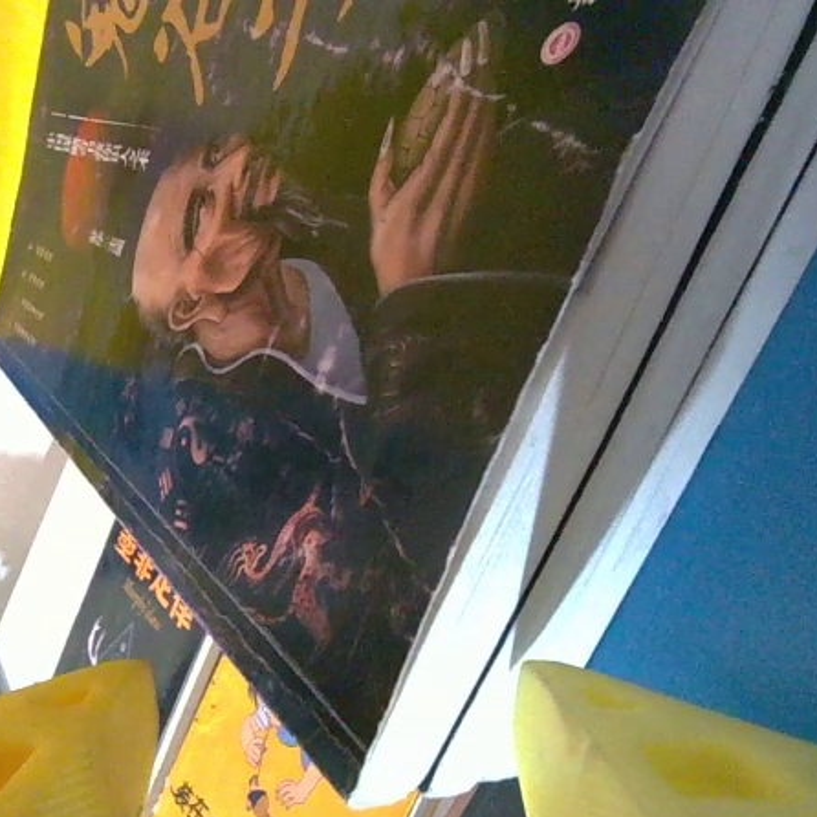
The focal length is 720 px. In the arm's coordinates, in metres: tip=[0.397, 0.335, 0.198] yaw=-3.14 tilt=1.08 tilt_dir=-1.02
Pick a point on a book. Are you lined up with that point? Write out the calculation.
Book: pixel (312, 224)
Spot straight below the gripper: (336, 697)
Gap right in the image ≈ 0.004 m
Gap up in the image ≈ 0.068 m
Image right, in the arm's axes = (cos(yaw), sin(yaw)) = (cos(-3.14), sin(-3.14)) = (-1.000, -0.002)
Image up, in the arm's axes = (-sin(yaw), cos(yaw)) = (0.002, -1.000)
Move = gap right × image right + gap up × image up = 0.004 × (-1.000, -0.002) + 0.068 × (0.002, -1.000) = (-0.004, -0.068) m
New position = tip + move = (0.397, 0.335) + (-0.004, -0.068) = (0.393, 0.267) m
Distance to move = √((-0.004)² + (-0.068)²) = 0.068 m
Lined up (within 0.02 m)? 0.068 ≥ 0.02, so no
